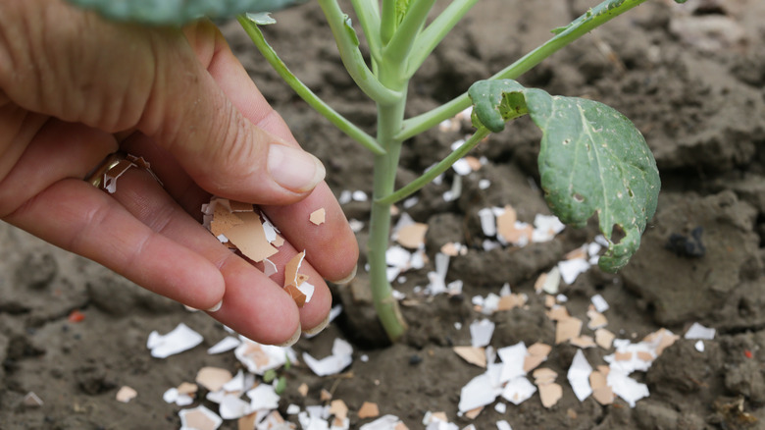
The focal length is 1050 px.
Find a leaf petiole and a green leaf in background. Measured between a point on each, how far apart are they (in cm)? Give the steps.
Leaf petiole: at (305, 89), depth: about 32.7 cm
Green leaf in background: at (583, 162), depth: about 28.9 cm
Gap across the image: about 8.3 cm
Depth gap = 32.7 - 28.9 = 3.8 cm
Distance = sqrt(gap across the image^2 + depth gap^2) = sqrt(8.3^2 + 3.8^2) = 9.1 cm
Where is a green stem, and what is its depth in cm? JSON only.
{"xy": [382, 209], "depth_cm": 36.7}
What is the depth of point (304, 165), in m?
0.333
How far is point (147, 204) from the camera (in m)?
0.349
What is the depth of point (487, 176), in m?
0.458
